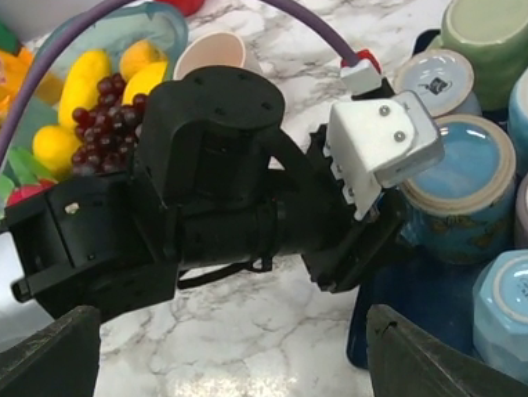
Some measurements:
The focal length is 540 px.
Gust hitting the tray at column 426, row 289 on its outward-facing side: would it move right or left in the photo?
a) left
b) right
a
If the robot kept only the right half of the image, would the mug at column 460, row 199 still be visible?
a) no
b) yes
b
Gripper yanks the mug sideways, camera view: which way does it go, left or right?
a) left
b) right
a
